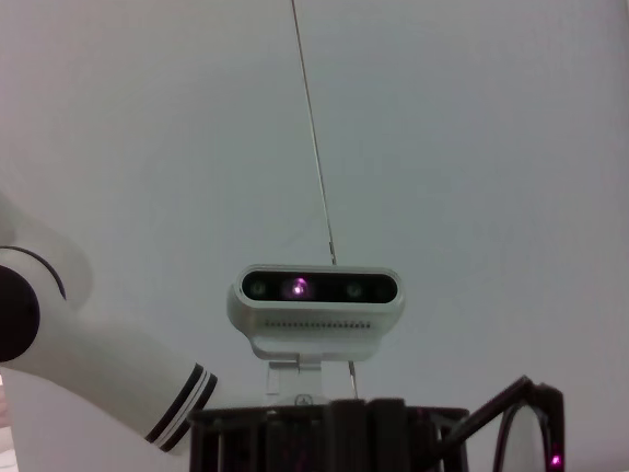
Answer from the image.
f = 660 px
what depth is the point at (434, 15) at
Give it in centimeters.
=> 85.1
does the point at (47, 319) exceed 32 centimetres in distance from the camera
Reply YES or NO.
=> YES.
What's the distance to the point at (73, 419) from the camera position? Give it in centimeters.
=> 80.7
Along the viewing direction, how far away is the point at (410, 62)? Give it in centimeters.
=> 84.8
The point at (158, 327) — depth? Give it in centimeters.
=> 82.4
